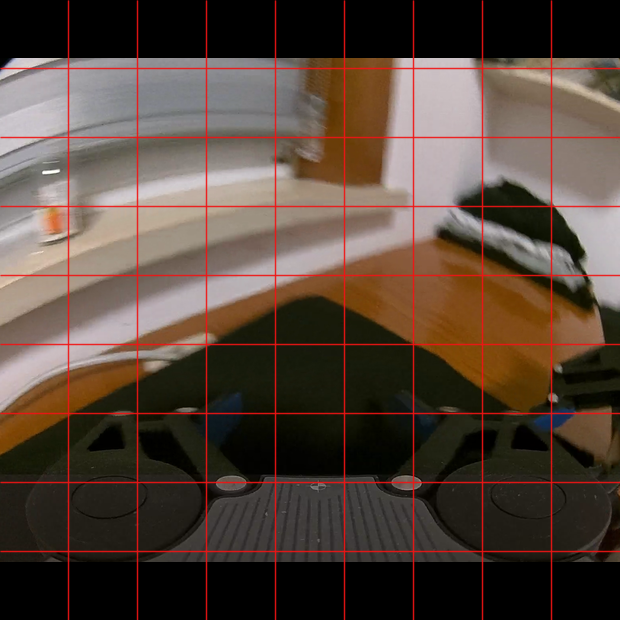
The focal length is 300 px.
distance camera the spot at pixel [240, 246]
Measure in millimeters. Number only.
304
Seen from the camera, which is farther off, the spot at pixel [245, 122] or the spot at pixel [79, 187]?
spot at pixel [245, 122]
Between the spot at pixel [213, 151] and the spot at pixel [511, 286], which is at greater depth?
spot at pixel [511, 286]
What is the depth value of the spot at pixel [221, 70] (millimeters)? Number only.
244
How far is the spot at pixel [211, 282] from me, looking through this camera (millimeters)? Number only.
298
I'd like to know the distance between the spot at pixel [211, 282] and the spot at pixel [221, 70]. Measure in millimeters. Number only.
245
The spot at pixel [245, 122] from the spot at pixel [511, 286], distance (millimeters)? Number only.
483
